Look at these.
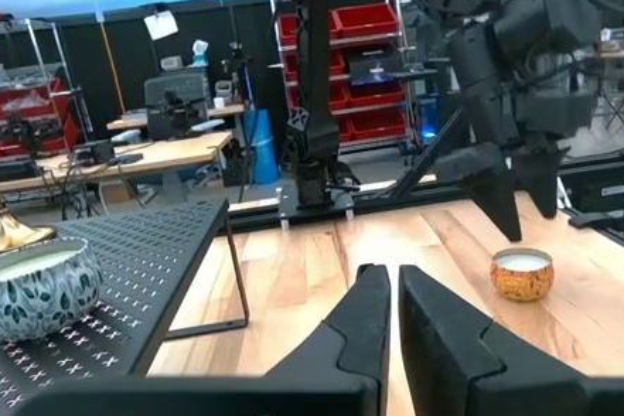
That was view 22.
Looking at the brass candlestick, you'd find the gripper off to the right in this shot.
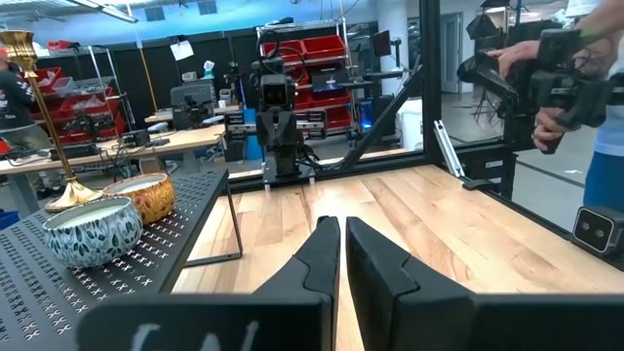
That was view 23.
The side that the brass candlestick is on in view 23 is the left.
